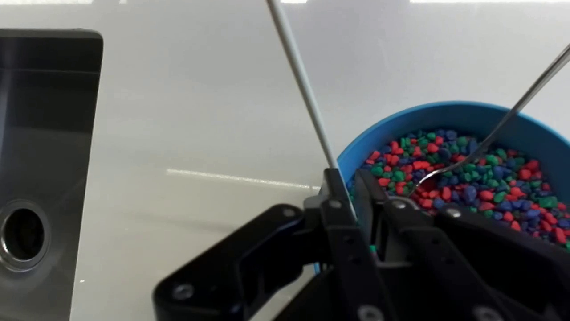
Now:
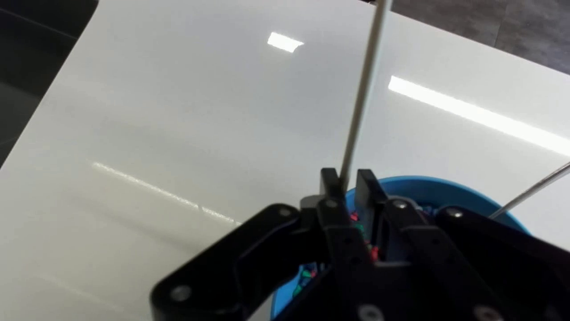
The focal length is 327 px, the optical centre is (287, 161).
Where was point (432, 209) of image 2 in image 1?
[444, 131]
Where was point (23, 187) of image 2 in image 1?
[101, 212]
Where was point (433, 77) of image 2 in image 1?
out of view
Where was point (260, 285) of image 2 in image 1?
on the gripper
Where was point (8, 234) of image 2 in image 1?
[104, 250]
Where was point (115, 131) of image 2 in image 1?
[151, 146]
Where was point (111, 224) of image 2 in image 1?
[174, 223]
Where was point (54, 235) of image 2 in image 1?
[136, 243]
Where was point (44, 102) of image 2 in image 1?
[91, 140]
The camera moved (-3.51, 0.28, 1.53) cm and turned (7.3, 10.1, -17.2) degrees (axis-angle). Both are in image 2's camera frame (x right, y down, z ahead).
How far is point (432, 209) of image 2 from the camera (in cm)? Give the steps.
Same point in image 1: (444, 131)
Lens distortion: small
Without the rotation = (444, 131) rotated by (-7.3, -10.1, 17.2) degrees = (375, 209)
Parallax in x = 375 - 432 = -57 px
Pixels from centre = 375 - 287 = 88 px
Depth = (focal length × move right - pixels from centre × move ahead) / parallax = (327 × (-3.51) - 88 × 1.53) / (-57) = (-1147.77 - 134.64) / (-57) = -1282.41 / (-57) = 22.5 cm
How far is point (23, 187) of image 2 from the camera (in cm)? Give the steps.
Same point in image 1: (101, 212)
Lens distortion: small
Without the rotation = (101, 212) rotated by (-7.3, -10.1, 17.2) degrees = (-4, 189)
Parallax in x = -4 - 23 = -27 px
Pixels from centre = -4 - 287 = -291 px
Depth = (focal length × move right - pixels from centre × move ahead) / parallax = (327 × (-3.51) - (-291) × 1.53) / (-27) = (-1147.77 - (-445.23)) / (-27) = -702.54 / (-27) = 26.0 cm
